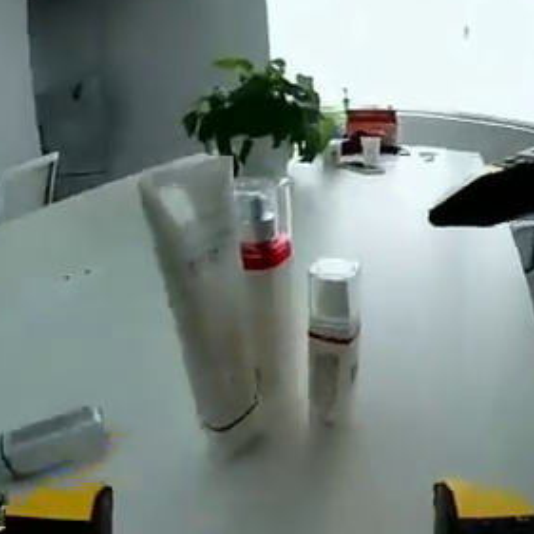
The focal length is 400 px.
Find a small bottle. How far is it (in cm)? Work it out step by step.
Pixel: (333, 335)
Endpoints: (308, 342), (358, 342)
Apparent size = 358 - 308 = 50 px
Physical size ≈ 3.0 cm
Depth = focal length * physical size / apparent size = 400 * 3.0 / 50 = 24.0 cm
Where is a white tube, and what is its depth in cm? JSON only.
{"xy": [185, 194], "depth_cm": 17.9}
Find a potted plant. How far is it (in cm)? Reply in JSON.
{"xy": [270, 116], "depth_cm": 88.5}
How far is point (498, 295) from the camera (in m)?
0.43
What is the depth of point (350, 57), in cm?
207.1
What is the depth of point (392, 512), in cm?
21.5
